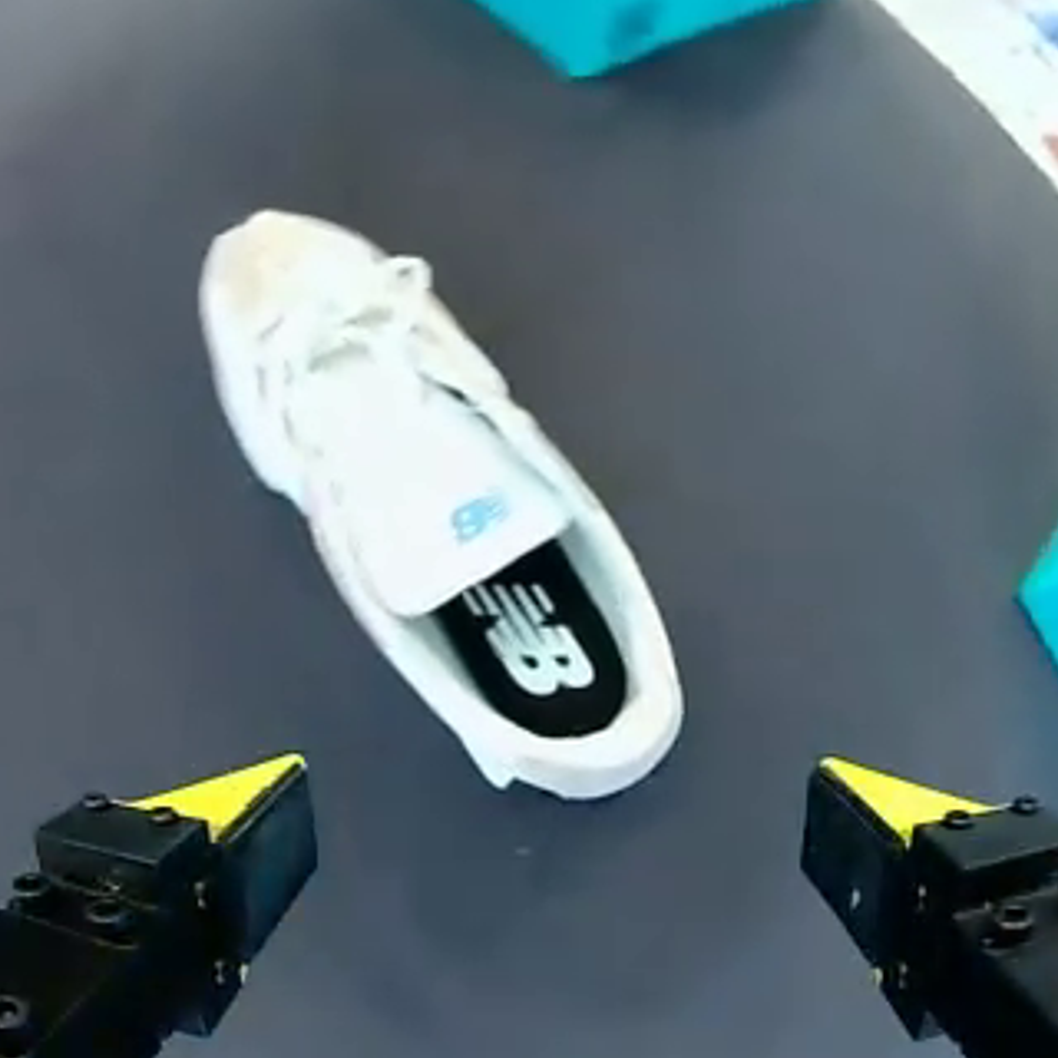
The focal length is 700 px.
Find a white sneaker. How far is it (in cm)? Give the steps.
Pixel: (467, 547)
Edge pixels: (335, 577), (537, 428)
Size in pixels = √((537 − 335)² + (577 − 428)²) = 251 px
True size ≈ 8.4 cm
Distance = focal length × true size ÷ size in pixels = 700 × 8.4 ÷ 251 = 23.4 cm
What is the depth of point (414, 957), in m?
0.280
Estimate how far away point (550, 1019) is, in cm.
28.3
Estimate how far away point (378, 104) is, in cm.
35.0
